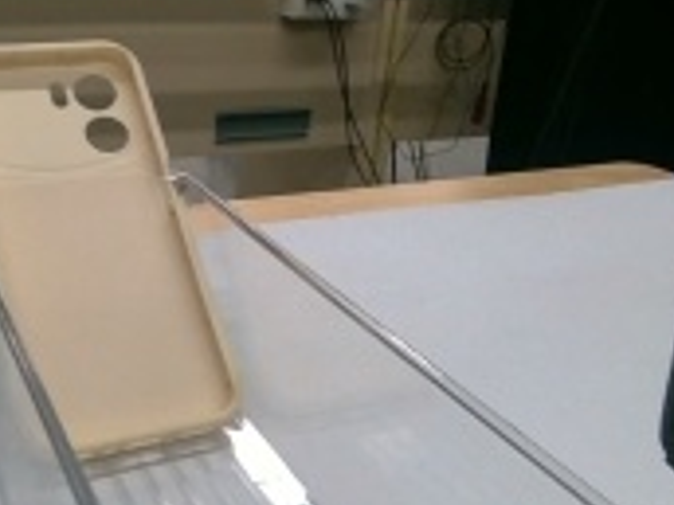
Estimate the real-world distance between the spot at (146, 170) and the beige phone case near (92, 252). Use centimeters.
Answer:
4.5cm
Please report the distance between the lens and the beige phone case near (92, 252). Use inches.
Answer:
12.1in
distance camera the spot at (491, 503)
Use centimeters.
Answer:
20.4cm
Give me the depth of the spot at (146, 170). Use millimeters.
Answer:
334mm
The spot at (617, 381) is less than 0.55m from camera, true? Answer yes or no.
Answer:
yes
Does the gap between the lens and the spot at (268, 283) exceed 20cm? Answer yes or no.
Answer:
yes
